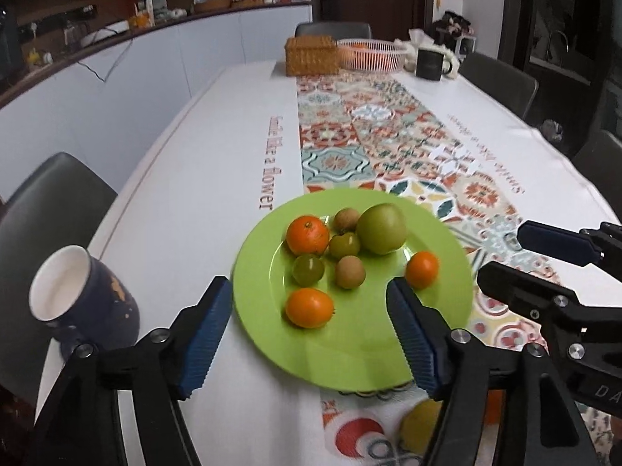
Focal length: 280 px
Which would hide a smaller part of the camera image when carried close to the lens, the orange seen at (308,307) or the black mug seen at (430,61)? the orange
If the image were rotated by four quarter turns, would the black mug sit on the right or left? right
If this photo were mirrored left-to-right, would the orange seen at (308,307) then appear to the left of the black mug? no
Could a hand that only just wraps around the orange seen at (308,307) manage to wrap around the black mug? no
